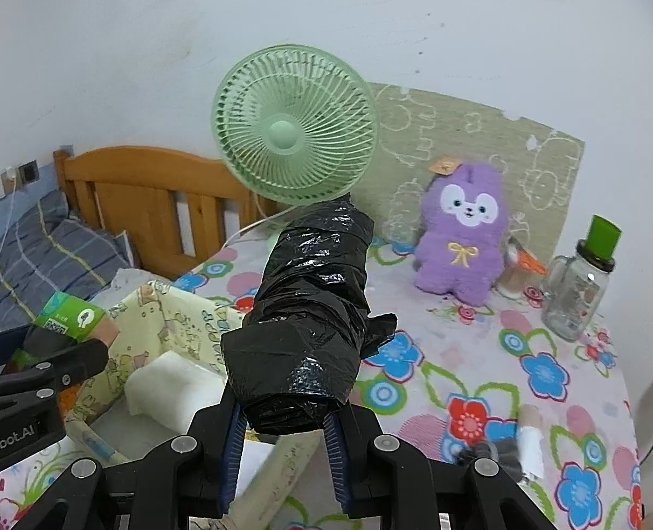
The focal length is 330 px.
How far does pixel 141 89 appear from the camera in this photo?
0.672 meters

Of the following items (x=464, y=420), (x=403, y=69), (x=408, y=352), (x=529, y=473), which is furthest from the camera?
(x=403, y=69)

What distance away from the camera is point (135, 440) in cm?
22.6

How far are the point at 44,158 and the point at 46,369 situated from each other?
4.337ft

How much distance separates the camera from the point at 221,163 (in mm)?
657

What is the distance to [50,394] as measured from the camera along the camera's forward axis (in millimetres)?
79

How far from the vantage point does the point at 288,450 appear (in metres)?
0.164

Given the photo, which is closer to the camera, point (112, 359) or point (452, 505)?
point (452, 505)

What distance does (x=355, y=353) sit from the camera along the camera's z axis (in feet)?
0.338

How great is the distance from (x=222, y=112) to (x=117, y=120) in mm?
625

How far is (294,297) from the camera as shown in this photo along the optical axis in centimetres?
11.3

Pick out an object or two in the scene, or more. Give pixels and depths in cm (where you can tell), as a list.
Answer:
- flowered tablecloth (474,375): 34.4 cm
- purple plush toy (461,246): 44.7 cm
- green cap (603,238)
- black plastic-wrapped roll (313,316): 10.6 cm
- white soft pack (173,381): 26.2 cm

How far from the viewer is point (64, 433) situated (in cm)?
8.1

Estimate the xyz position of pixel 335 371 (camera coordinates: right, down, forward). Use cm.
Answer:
(0.3, 3.0, 9.2)

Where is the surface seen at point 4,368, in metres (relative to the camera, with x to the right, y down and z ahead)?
(-0.184, 0.056, 0.116)

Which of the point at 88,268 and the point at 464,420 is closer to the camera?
the point at 464,420

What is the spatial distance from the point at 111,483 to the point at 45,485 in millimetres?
260

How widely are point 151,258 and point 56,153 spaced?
63.6cm
